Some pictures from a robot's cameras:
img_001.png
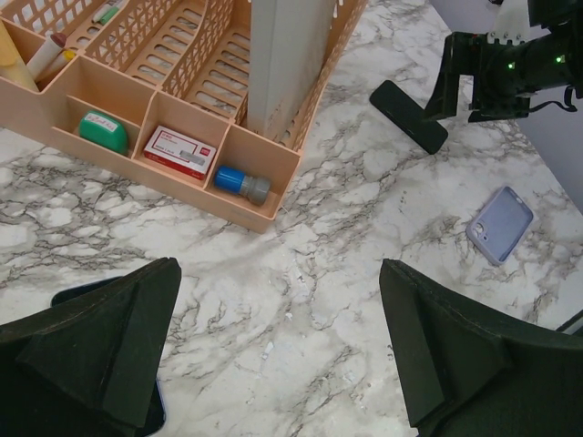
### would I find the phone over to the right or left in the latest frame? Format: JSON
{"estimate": "right"}

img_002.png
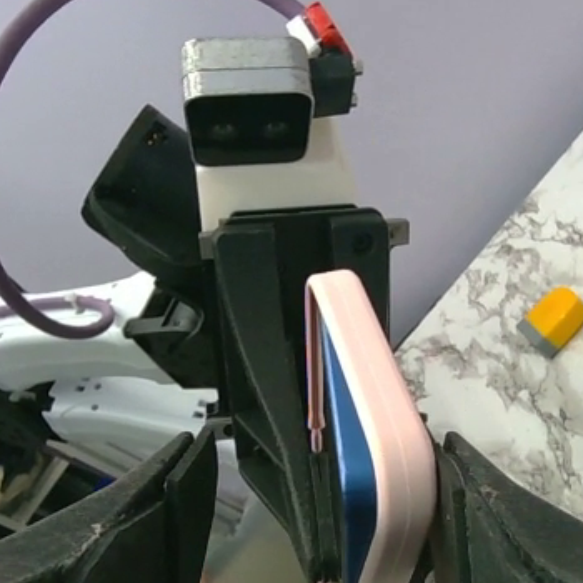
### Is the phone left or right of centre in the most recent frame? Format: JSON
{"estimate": "right"}

